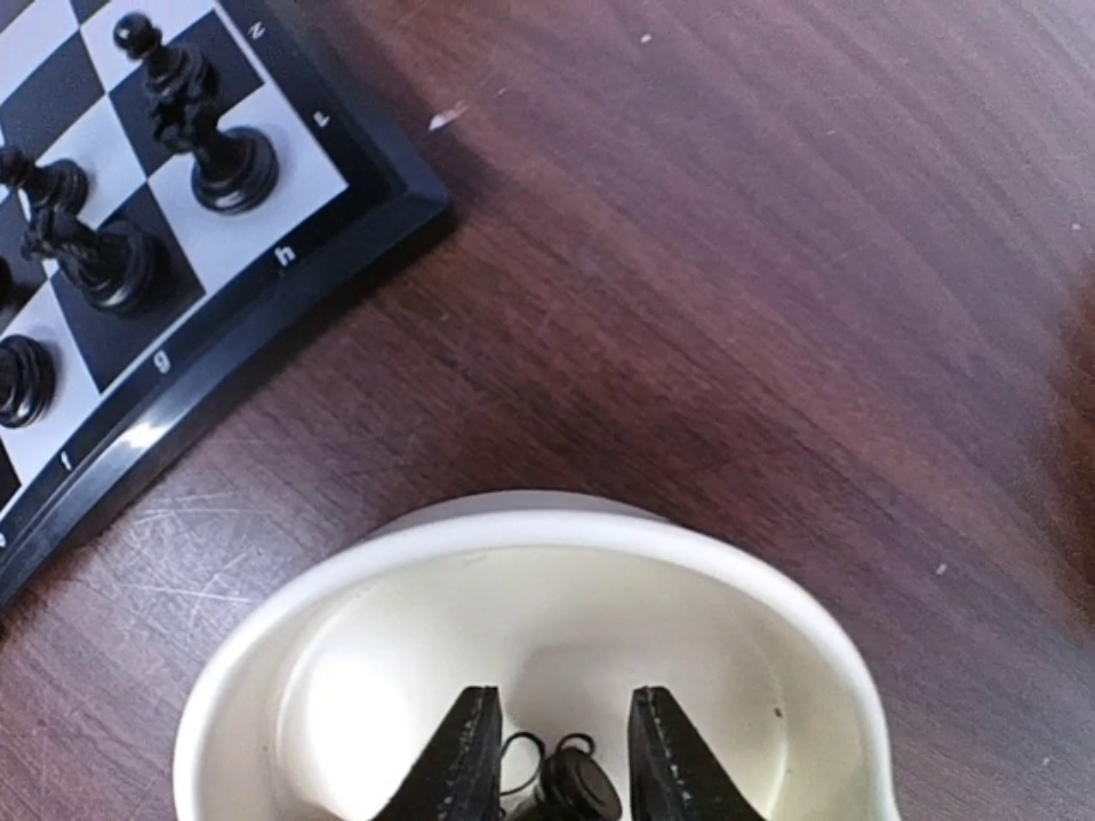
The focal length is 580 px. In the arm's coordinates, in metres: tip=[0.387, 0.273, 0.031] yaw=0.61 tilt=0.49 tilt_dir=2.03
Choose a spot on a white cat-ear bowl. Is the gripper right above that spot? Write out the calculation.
White cat-ear bowl: at (565, 599)
Where the gripper would land: (560, 689)
Gap right in the picture ≈ 0.002 m
Gap up in the picture ≈ 0.020 m
Picture right, in the arm's axes = (cos(yaw), sin(yaw)) = (cos(0.61), sin(0.61)) = (0.820, 0.573)
Picture up, in the arm's axes = (-sin(yaw), cos(yaw)) = (-0.573, 0.820)
Move = gap right * picture right + gap up * picture up = 0.002 * (0.820, 0.573) + 0.020 * (-0.573, 0.820) = (-0.010, 0.018) m
Goal = tip + move = (0.387, 0.273) + (-0.010, 0.018) = (0.377, 0.291) m
Distance to move = sqrt((-0.010)^2 + 0.018^2) = 0.021 m
Lined up (within 0.02 m)? 0.021 >= 0.02, so no
